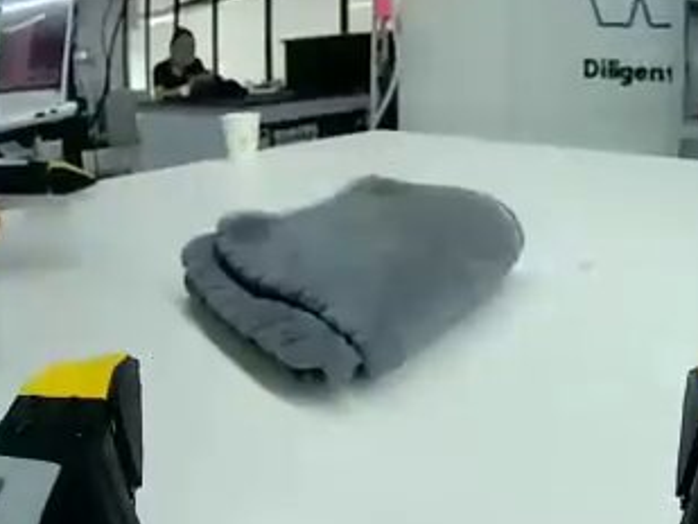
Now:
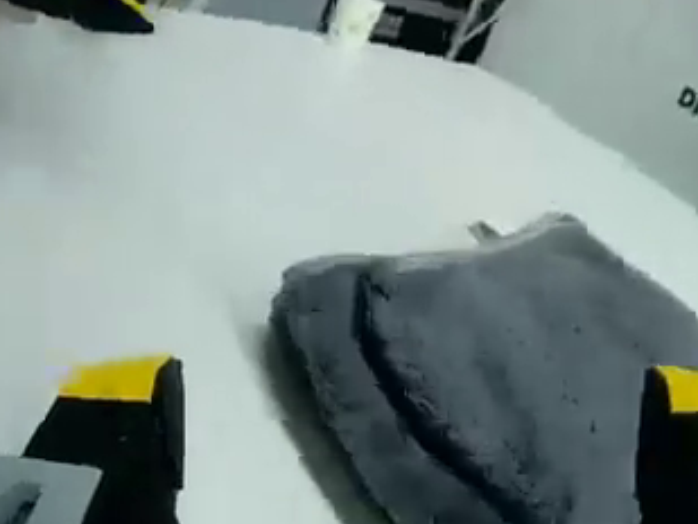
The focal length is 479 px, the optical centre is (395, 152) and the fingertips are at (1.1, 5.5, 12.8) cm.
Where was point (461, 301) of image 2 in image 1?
[287, 234]
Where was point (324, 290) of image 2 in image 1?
[198, 251]
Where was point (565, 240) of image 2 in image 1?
[363, 189]
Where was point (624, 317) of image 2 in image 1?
[407, 212]
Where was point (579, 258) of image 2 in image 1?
[373, 194]
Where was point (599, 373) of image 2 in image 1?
[376, 240]
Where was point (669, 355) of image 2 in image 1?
[441, 220]
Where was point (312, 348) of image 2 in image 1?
[202, 283]
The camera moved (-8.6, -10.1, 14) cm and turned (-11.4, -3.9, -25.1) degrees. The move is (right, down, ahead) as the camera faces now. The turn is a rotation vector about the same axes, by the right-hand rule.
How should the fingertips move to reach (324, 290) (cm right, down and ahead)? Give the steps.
In image 1: (198, 251)
Lens distortion: large, but it mostly cancels out here
Without the rotation = (198, 251) rotated by (11.4, 3.9, 25.1) degrees = (233, 73)
Disparity in y = 73 − 290 = -217 px
Pixels from centre = 73 − 152 = -79 px
Depth = (focal length × move down − pixels from centre × move ahead) / disparity = (479 × (-10.1) − (-79) × 14) / (-217) = (-4837.9 − (-1106)) / (-217) = -3731.9 / (-217) = 17.2 cm
Right of the camera ≈ -2.6 cm
Down from the camera ≈ 5.1 cm
Offset = (right, down, depth) − fingertips = (-2.6, 5.1, 17.2) − (1.1, 5.5, 12.8) = (-3.7, -0.4, 4.4) cm
Would closing now pinch that exact spot? no
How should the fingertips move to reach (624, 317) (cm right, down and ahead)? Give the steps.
In image 1: (407, 212)
Lens distortion: too large to triangulate
Estimated depth ≈ 20.6 cm
Right of the camera ≈ 11.2 cm
Down from the camera ≈ 8.1 cm
Offset = (right, down, depth) − fingertips = (11.2, 8.1, 20.6) − (1.1, 5.5, 12.8) = (10.1, 2.6, 7.8) cm
Would closing now pinch that exact spot? no
